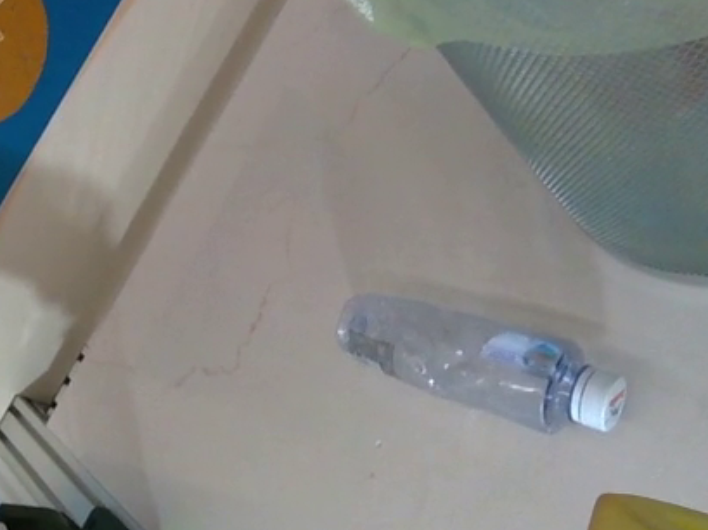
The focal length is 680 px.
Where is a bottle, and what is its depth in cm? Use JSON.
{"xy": [521, 376], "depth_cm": 39.7}
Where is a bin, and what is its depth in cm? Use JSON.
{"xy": [653, 61], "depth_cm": 21.9}
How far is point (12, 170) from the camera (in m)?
0.685
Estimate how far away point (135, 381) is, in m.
0.652
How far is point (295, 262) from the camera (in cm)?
58.8
